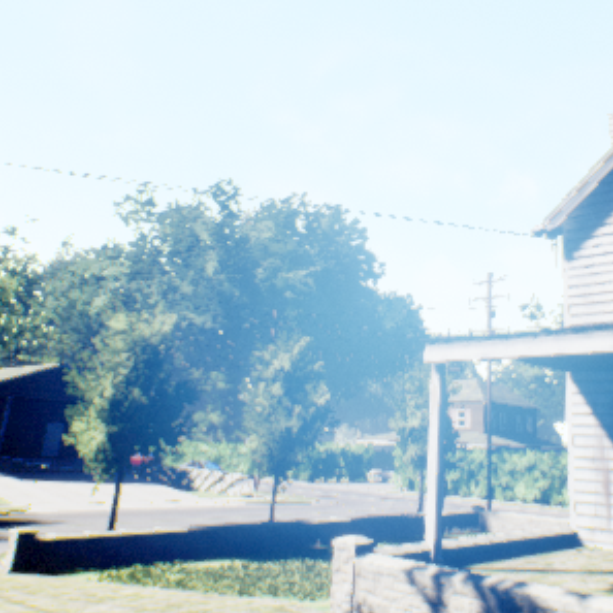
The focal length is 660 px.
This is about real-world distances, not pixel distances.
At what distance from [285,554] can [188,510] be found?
12626mm

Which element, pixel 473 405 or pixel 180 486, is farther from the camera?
pixel 473 405

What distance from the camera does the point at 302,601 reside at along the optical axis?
11.3 meters

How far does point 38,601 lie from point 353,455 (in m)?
56.1

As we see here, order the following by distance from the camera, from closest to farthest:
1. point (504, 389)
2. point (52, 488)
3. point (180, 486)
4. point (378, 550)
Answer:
point (378, 550), point (52, 488), point (180, 486), point (504, 389)

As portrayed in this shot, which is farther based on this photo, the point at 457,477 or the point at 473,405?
the point at 473,405

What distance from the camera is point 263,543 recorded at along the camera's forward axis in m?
21.9

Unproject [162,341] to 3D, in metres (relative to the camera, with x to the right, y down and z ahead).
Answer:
(-4.41, 0.97, 22.29)

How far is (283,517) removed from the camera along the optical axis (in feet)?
105

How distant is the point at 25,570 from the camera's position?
17.5m

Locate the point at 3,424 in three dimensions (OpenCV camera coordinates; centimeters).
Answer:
(-1728, 650, 4307)

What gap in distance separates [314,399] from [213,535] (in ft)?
19.9

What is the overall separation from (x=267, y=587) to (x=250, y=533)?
8.73 meters

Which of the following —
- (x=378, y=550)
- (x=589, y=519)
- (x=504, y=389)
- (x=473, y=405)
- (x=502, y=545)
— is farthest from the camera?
(x=504, y=389)

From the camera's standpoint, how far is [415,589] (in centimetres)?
861

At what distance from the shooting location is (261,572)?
1600 centimetres

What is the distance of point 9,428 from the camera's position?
48108 millimetres

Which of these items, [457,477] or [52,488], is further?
[457,477]

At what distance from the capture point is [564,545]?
13268 millimetres

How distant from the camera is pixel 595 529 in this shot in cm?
1333

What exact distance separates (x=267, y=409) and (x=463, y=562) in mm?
15416

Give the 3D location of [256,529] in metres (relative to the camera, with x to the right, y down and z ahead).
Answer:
(-1.32, 6.71, 21.80)

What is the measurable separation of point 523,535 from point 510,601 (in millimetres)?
5135
